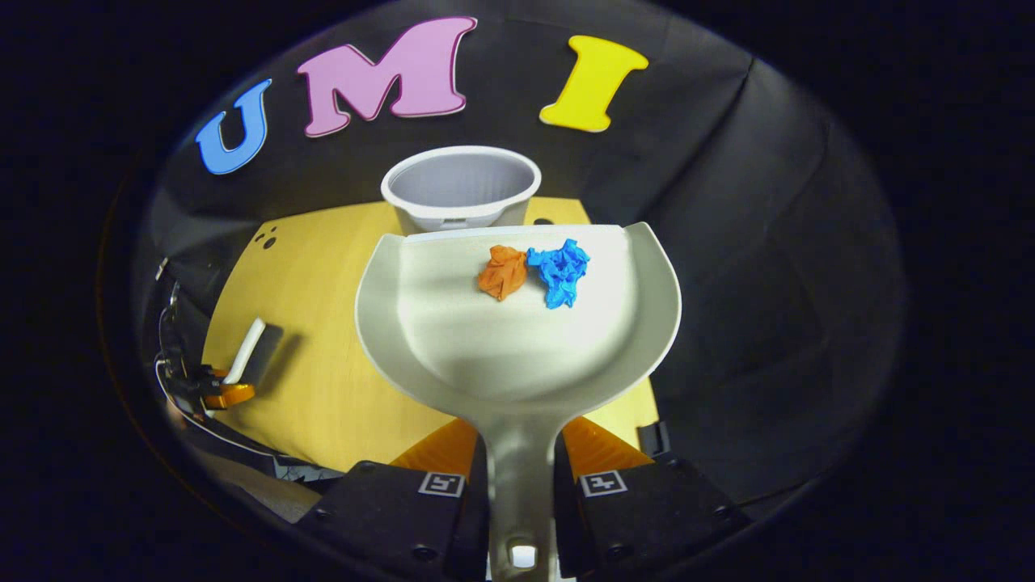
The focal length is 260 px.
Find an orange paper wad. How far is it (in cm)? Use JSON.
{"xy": [503, 272], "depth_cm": 17.7}
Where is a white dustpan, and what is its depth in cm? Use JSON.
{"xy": [501, 339], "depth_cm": 16.6}
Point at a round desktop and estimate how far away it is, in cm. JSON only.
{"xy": [315, 323], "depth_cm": 37.3}
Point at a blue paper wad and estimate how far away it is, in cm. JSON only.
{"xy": [559, 270], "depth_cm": 17.8}
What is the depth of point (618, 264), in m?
0.185
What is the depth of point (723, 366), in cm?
43.5
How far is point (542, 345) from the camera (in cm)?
16.4
